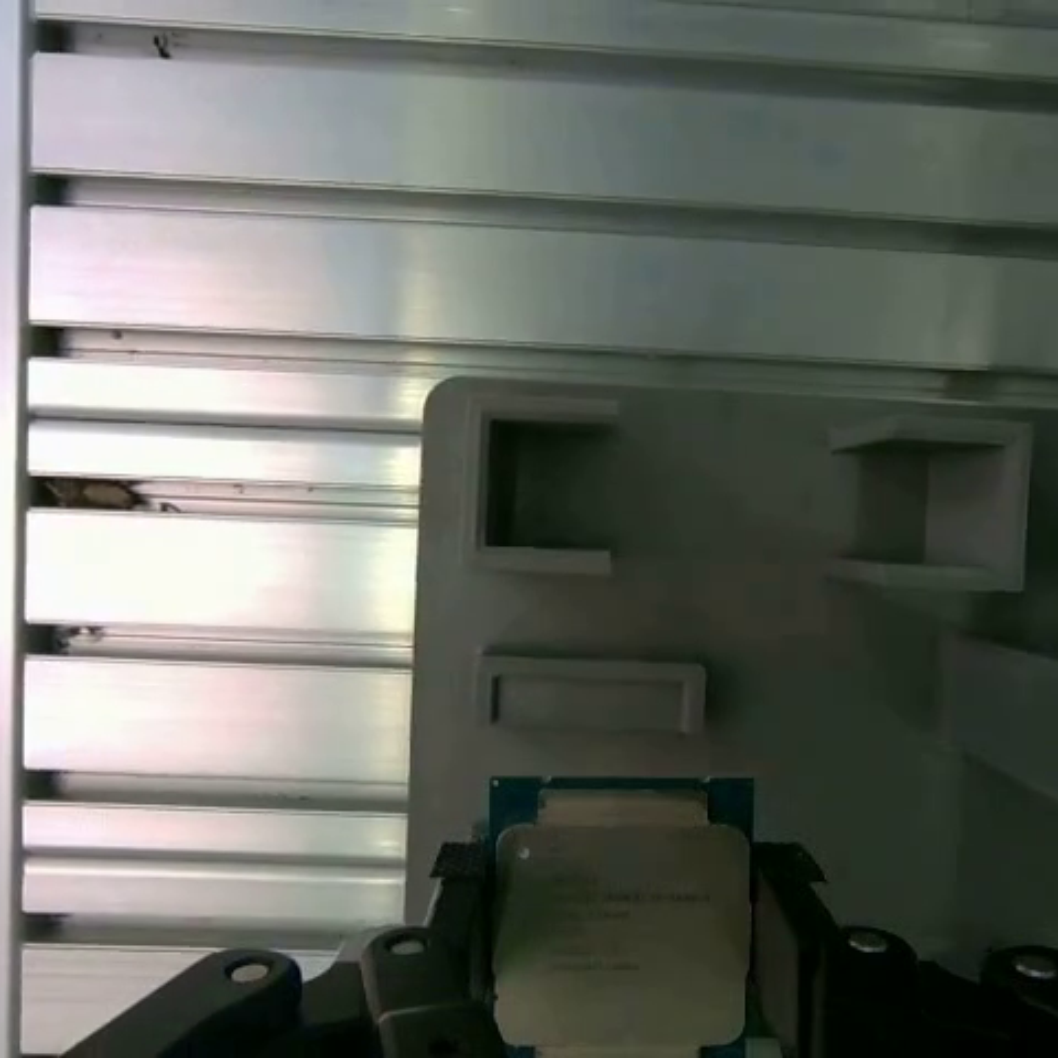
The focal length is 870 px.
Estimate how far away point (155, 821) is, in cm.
23.7
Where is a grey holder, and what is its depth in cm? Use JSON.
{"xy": [944, 483], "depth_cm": 22.2}
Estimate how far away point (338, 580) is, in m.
0.23
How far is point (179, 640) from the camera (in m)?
0.23
